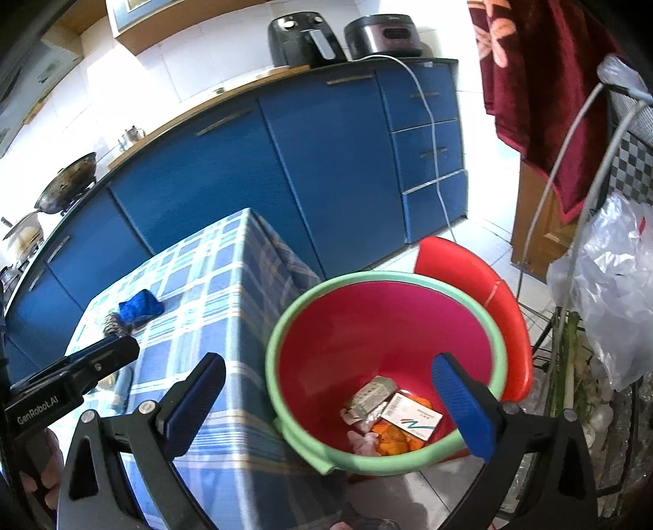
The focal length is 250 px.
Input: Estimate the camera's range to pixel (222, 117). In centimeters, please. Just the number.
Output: 50.2
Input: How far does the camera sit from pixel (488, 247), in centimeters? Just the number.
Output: 93.3
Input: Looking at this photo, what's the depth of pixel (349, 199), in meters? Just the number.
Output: 0.805
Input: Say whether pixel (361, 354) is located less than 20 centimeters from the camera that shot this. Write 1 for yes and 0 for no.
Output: 0
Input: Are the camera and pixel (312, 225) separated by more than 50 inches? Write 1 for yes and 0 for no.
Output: 0
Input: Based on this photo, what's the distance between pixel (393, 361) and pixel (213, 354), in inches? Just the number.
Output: 13.9
